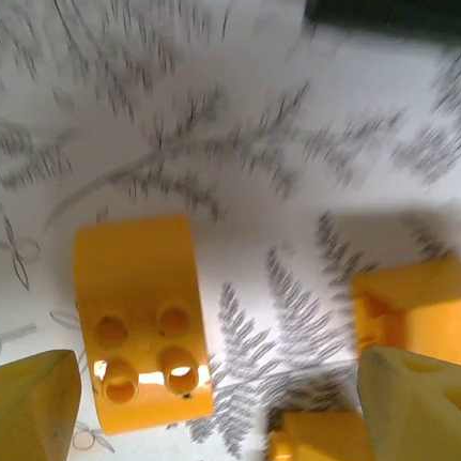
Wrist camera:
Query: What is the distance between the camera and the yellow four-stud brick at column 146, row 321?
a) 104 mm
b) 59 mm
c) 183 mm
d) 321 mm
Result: a
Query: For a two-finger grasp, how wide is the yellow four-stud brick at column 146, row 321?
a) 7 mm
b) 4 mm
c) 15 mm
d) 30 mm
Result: d
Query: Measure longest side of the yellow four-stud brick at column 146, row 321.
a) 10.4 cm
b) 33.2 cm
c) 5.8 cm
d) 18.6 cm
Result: c
